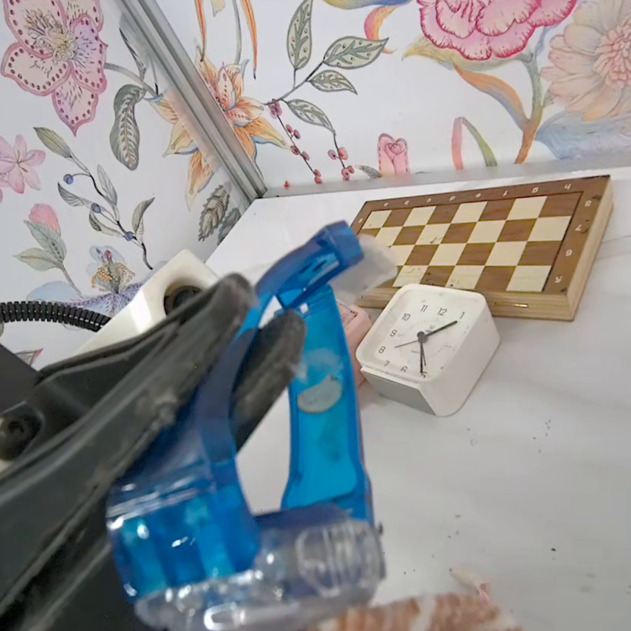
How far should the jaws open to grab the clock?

around 94 mm

